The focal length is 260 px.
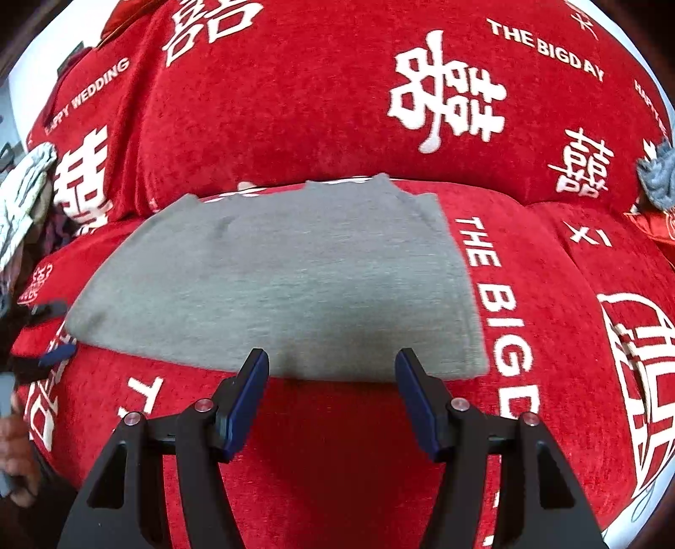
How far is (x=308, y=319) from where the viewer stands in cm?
18.2

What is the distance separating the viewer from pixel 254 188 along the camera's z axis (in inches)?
16.60

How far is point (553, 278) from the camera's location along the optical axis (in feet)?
0.635

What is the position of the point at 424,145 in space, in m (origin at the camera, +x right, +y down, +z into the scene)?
(0.138, -0.210, 0.323)

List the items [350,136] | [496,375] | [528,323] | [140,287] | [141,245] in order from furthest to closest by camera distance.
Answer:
1. [350,136]
2. [141,245]
3. [140,287]
4. [528,323]
5. [496,375]

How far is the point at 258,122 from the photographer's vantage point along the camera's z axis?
1.061 feet

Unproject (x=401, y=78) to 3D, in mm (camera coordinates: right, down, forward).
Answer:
(99, -294, 266)

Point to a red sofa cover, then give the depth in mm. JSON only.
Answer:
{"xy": [338, 444], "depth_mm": 124}

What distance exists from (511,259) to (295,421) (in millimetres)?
243

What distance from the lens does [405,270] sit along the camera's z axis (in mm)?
202

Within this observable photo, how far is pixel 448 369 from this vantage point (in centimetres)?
14.1

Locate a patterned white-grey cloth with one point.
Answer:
(25, 198)

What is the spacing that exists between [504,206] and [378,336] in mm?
314

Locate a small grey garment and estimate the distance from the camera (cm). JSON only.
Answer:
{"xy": [287, 279], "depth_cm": 21.2}

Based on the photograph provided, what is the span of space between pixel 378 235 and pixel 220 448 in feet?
0.717

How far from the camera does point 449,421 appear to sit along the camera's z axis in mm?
68

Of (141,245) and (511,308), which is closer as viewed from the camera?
(511,308)

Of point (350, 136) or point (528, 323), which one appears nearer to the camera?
point (528, 323)

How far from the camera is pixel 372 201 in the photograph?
29.3 centimetres

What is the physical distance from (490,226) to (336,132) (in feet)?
0.812
